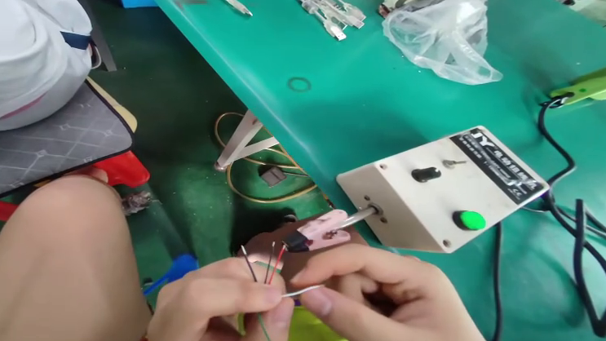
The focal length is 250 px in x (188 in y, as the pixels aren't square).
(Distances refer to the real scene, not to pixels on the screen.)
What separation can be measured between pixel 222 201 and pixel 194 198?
104 mm

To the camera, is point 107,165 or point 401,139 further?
point 107,165

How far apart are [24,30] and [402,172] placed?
0.509m

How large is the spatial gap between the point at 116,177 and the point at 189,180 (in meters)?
0.262

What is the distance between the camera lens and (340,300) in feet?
0.554

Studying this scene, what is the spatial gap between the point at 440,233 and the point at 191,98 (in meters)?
1.119

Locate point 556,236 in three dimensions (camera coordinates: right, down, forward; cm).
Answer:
(28.1, 9.1, 37.3)

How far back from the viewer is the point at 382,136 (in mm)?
326

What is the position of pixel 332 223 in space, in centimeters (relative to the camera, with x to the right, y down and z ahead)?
(2.0, 5.1, 21.4)

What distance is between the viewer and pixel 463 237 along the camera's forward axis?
8.68 inches

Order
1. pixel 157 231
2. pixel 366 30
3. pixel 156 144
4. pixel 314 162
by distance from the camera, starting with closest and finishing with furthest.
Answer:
pixel 314 162 < pixel 366 30 < pixel 157 231 < pixel 156 144

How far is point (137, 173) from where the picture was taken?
85.1 centimetres

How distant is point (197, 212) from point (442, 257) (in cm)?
83.0

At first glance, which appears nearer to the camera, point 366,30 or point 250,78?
point 250,78

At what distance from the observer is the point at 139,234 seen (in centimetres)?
87.4

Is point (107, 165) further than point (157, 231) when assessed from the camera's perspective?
No

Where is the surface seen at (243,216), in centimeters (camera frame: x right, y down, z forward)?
(-23.8, 23.5, 103.2)

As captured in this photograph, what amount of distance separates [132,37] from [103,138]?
99.0 centimetres

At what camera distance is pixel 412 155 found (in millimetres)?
237

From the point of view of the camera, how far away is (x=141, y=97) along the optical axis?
977mm

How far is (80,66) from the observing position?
0.347 metres

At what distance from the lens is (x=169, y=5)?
26.9 cm

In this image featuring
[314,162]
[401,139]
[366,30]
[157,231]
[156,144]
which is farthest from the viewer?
[156,144]
